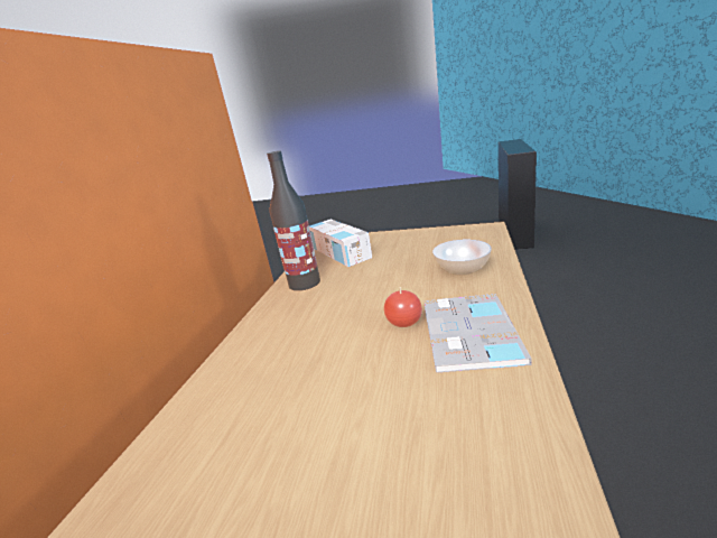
Out of the spot at pixel x=499, y=291 and the bowl @ x=462, y=253, the one further from the camera is the bowl @ x=462, y=253.
Out of the book @ x=473, y=334 and the bottle @ x=291, y=229, the one further from the camera is the bottle.
Out of the box @ x=341, y=242 and the spot at pixel x=387, y=239, the one further from the camera is the spot at pixel x=387, y=239.
